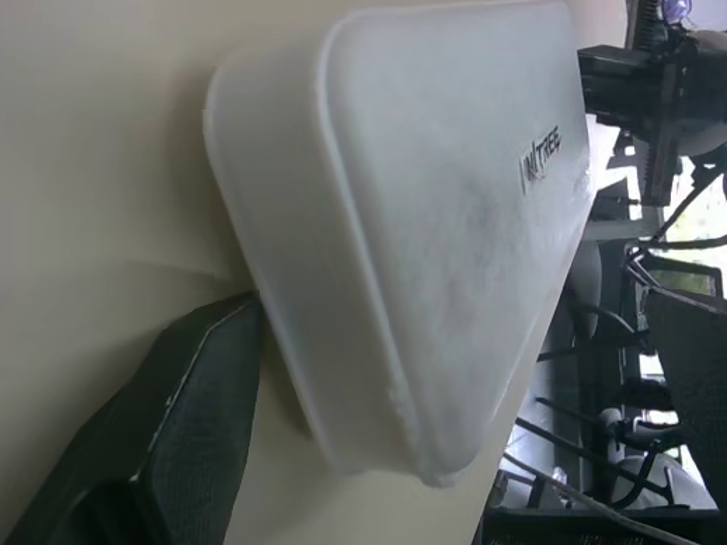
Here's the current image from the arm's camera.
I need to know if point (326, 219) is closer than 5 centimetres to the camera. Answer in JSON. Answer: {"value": false}
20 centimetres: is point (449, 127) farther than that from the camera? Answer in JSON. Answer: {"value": false}
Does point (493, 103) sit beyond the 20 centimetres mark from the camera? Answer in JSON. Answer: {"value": false}
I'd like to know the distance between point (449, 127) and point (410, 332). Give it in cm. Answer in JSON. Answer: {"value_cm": 4.0}
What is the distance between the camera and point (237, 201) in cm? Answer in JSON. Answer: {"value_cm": 8.3}
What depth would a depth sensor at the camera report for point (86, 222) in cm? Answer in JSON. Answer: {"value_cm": 8.1}
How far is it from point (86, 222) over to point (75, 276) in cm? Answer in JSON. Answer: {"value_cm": 0.8}
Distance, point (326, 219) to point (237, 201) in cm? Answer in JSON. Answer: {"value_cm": 1.5}
